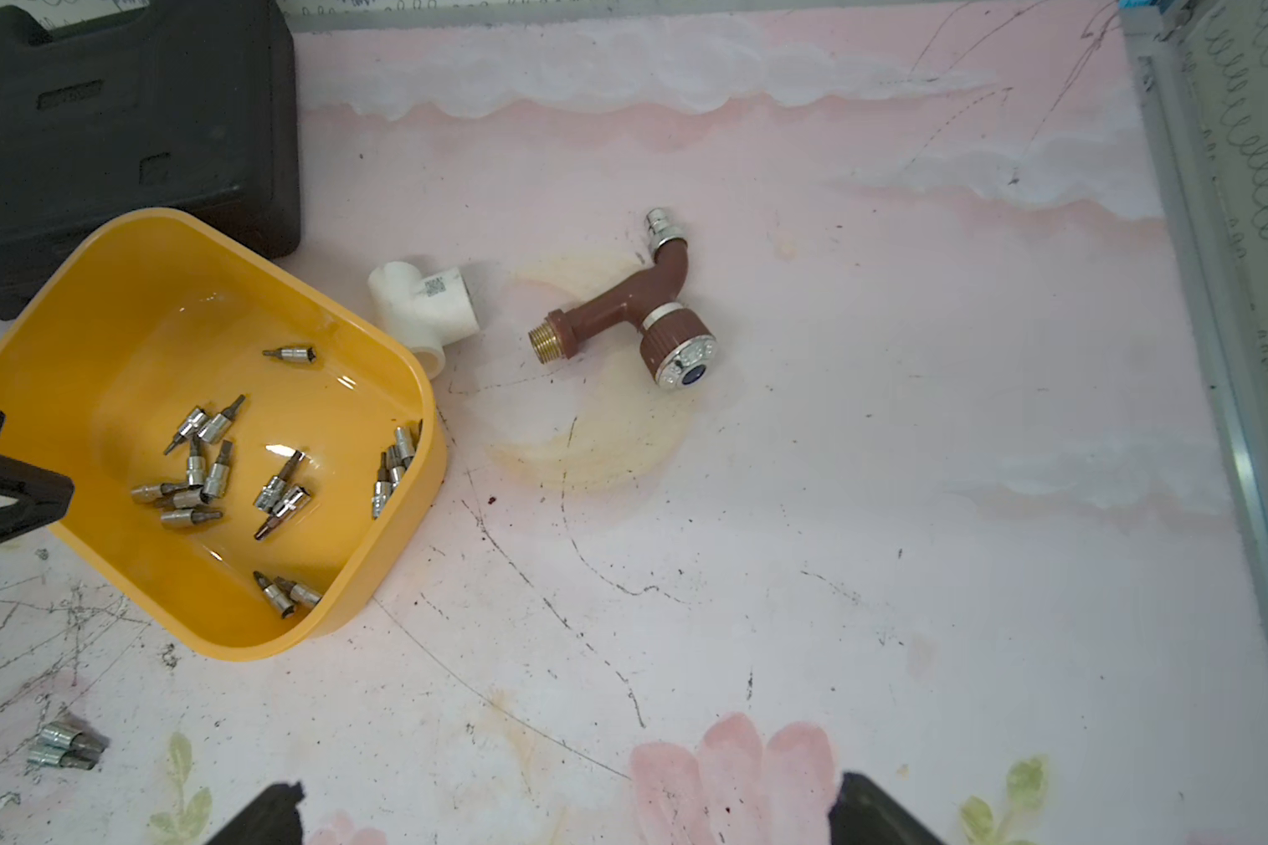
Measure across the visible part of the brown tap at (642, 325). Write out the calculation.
Actual size: about 7.3 cm
Opposite edges: (607, 290), (698, 380)
Size in the image = sqrt((698 - 607)^2 + (380 - 290)^2) = 128 px
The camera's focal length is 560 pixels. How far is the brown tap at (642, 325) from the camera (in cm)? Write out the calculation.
Distance from the camera = focal length * actual size / size in the image = 560 * 7.3 / 128 = 31.9 cm
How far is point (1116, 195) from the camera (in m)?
0.338
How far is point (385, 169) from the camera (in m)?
0.393
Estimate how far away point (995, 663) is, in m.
0.282
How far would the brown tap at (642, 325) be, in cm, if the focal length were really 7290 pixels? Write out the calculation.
Distance from the camera = focal length * actual size / size in the image = 7290 * 7.3 / 128 = 415.8 cm
